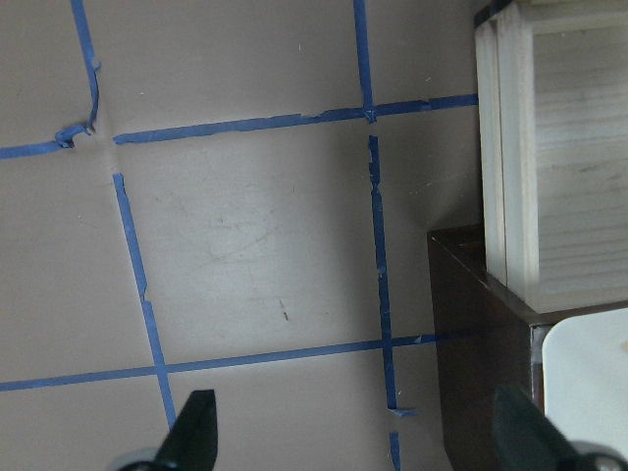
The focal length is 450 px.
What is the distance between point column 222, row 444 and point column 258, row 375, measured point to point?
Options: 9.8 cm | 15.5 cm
9.8 cm
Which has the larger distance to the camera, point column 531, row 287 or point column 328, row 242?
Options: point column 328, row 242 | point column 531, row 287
point column 328, row 242
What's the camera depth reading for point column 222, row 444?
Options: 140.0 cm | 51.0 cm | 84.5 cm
51.0 cm
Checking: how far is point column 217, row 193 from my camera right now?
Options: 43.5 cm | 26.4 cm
43.5 cm
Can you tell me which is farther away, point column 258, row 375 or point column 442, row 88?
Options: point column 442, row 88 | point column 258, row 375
point column 258, row 375
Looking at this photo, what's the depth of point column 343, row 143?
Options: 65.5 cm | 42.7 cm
42.7 cm
